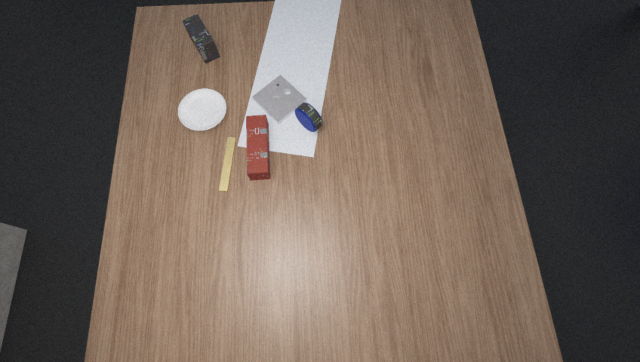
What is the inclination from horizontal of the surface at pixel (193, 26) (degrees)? 0 deg.
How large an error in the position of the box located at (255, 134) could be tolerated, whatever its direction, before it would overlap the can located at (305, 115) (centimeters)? 8.1 cm.
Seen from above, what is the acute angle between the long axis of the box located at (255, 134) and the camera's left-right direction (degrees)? 85 deg.
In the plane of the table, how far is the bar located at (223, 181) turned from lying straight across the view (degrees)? 86 deg.
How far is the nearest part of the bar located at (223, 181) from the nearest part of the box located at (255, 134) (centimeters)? 3.9 cm.
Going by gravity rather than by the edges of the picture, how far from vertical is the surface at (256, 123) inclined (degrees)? 90 deg.
